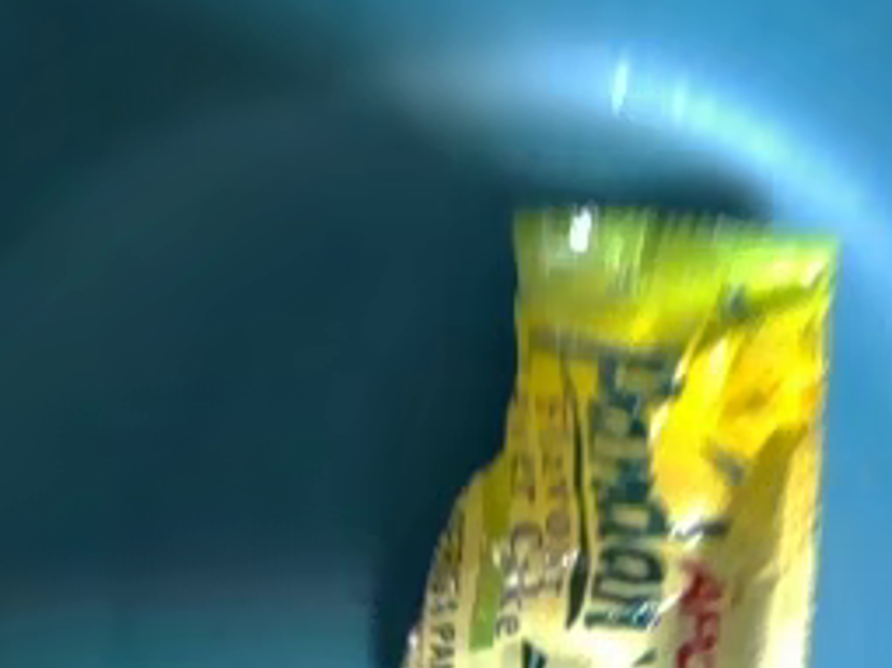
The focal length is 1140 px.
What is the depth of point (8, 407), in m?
0.143
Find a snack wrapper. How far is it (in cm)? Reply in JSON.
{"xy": [606, 641], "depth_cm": 13.6}
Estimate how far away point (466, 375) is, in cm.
16.4
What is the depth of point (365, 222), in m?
0.160
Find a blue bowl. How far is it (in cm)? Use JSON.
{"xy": [40, 382], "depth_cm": 14.5}
